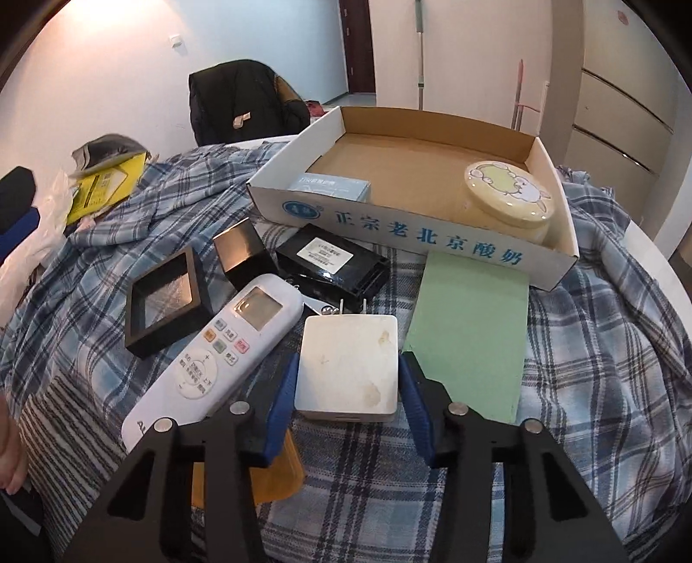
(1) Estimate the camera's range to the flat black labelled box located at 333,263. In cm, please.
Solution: Approx. 15.8 centimetres.
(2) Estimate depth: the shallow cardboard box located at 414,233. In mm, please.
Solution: Approx. 161 millimetres.
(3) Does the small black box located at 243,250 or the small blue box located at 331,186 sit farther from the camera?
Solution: The small blue box.
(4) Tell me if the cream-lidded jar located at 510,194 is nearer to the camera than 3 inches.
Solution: No.
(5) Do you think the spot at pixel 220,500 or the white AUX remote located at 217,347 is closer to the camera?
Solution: The spot at pixel 220,500.
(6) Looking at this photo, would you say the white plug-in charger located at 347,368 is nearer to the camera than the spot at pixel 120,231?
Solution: Yes.
